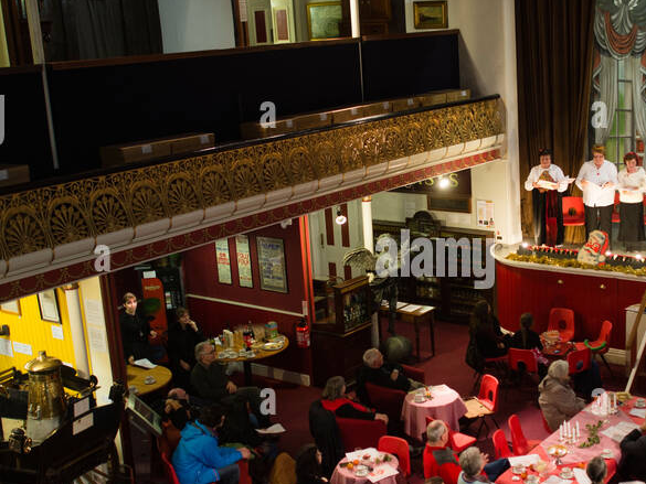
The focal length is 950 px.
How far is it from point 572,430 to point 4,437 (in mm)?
5836

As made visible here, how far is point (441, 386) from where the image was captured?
38.0 feet

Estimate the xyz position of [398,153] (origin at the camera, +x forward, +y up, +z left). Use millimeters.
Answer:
(13501, 1238, -1074)

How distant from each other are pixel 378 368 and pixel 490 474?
2750mm

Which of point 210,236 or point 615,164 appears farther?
point 615,164

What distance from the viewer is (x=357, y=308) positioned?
13.6 meters

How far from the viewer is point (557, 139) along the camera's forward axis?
15.6 meters

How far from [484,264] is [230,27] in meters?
6.52

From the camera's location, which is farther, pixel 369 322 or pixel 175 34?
pixel 175 34

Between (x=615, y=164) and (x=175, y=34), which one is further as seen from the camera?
(x=175, y=34)

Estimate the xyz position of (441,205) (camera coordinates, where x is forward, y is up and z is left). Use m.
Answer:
(16.93, 0.65, -2.12)

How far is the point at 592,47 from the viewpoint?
15013mm

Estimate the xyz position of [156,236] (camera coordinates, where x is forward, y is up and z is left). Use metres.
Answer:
(10.36, 0.04, 1.74)

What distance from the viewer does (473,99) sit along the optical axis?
15177mm

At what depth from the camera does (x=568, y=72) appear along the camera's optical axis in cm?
1531

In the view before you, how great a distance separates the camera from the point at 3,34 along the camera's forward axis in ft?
42.0

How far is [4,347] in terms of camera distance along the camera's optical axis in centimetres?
1252

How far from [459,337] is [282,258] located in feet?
11.5

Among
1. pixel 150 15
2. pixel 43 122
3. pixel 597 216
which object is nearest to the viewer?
pixel 43 122

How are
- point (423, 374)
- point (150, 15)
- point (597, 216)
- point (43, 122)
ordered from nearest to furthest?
point (43, 122)
point (423, 374)
point (597, 216)
point (150, 15)

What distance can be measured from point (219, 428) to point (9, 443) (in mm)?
2343

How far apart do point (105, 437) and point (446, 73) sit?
8631 mm

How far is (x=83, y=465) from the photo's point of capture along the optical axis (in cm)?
984
